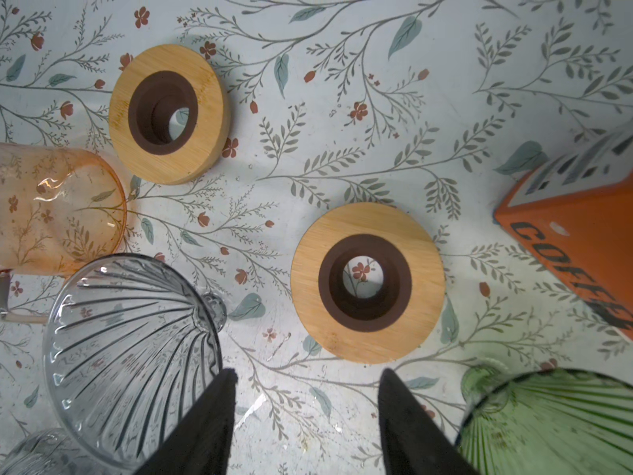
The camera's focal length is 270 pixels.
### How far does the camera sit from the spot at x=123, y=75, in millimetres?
Roughly 202 millimetres.

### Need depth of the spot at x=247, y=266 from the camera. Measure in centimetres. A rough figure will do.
Roughly 22 centimetres.

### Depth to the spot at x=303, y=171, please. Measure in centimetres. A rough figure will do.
Roughly 21 centimetres.

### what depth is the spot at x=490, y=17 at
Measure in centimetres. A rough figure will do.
Roughly 19 centimetres.

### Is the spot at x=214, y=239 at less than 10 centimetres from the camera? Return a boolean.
False

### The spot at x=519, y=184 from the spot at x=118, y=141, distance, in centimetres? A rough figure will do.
Roughly 30 centimetres.

